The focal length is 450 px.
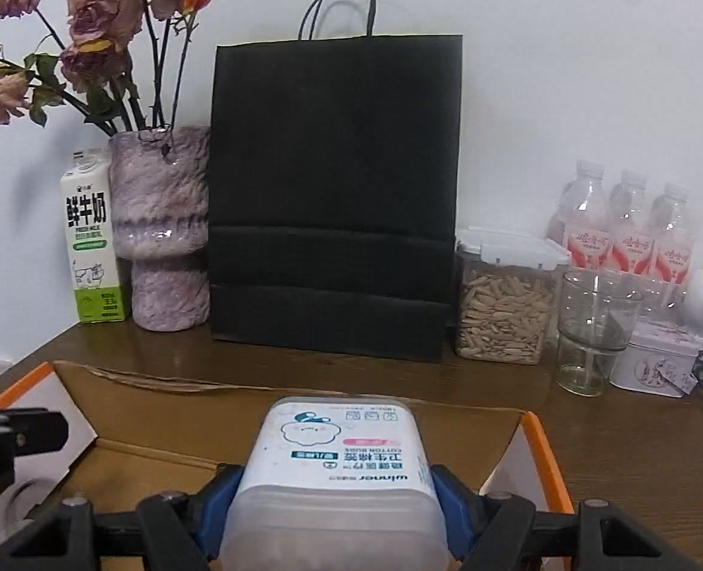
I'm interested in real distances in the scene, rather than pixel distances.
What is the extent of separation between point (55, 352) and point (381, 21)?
554 millimetres

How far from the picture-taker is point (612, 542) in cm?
7.0

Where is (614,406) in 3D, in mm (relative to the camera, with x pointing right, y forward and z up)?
(260, 372, -107)

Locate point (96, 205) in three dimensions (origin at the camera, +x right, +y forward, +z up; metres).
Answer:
(-0.316, 0.494, 0.114)

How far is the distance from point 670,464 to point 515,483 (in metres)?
0.195

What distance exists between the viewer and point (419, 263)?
42.8 centimetres

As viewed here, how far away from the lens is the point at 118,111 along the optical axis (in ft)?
1.435

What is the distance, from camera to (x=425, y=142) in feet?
1.295

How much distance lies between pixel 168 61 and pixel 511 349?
530 mm

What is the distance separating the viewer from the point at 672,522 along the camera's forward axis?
221 millimetres

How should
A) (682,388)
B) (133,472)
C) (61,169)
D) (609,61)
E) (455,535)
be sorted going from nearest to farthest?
(455,535)
(133,472)
(682,388)
(609,61)
(61,169)

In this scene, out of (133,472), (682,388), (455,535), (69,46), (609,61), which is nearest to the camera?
(455,535)

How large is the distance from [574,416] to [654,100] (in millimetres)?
409

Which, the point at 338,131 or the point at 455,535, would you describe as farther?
the point at 338,131

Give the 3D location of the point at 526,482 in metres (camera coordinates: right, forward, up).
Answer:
(0.091, 0.200, -0.097)

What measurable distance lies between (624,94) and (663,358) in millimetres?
317

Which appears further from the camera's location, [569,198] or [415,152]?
[569,198]

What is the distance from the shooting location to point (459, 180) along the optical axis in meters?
0.513

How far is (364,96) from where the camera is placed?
15.70 inches

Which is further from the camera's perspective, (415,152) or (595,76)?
(595,76)

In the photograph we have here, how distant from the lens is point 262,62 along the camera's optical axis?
41.0cm

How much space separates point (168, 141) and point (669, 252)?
1.900 ft

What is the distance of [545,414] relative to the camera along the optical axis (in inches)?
14.11
